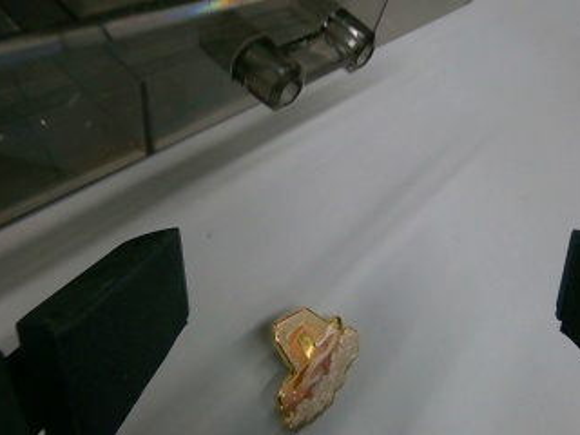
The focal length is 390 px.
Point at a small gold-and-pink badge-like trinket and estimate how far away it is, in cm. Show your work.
Pixel: (316, 345)
Opposite edges: (314, 313), (320, 413)
Size in pixels = √((320 − 314)² + (413 − 313)²) = 100 px
Actual size ≈ 3.2 cm
Depth = focal length × actual size / size in pixels = 390 × 3.2 / 100 = 12.5 cm
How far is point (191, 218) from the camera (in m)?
0.154
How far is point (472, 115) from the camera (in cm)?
24.8
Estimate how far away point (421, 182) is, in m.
0.202
